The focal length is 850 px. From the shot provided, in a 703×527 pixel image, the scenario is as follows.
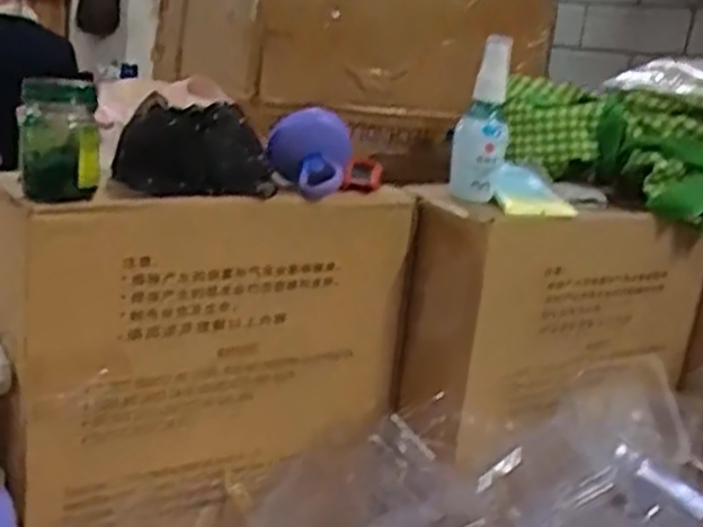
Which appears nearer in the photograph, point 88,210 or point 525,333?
point 88,210

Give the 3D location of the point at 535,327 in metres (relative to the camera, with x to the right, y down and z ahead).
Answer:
(0.139, 0.048, 0.642)

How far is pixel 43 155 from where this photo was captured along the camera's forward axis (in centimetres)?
48.5

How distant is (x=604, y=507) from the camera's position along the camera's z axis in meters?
0.59

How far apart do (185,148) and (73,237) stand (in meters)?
0.09

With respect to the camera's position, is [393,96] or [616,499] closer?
[616,499]

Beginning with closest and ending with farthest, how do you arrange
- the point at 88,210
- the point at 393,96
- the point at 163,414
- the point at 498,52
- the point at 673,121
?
the point at 88,210 < the point at 163,414 < the point at 498,52 < the point at 673,121 < the point at 393,96

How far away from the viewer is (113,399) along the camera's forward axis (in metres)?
0.54

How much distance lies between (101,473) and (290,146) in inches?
9.77

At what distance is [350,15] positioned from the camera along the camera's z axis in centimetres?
81.5

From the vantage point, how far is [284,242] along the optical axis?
57.1 centimetres

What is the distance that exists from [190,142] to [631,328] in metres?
0.41

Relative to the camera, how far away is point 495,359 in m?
0.62

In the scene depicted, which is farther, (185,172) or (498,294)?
(498,294)

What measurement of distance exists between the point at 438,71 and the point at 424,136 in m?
0.07

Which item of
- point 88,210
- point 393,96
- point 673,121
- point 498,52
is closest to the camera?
point 88,210

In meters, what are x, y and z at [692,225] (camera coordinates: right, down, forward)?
(0.281, -0.031, 0.701)

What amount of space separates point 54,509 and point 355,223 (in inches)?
10.61

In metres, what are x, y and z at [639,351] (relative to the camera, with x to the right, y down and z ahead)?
(0.248, 0.076, 0.733)

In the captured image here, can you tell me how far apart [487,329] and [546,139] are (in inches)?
8.19

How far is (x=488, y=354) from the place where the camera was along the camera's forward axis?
2.029 feet

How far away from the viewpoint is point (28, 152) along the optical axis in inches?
18.95

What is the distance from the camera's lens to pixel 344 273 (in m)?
0.61
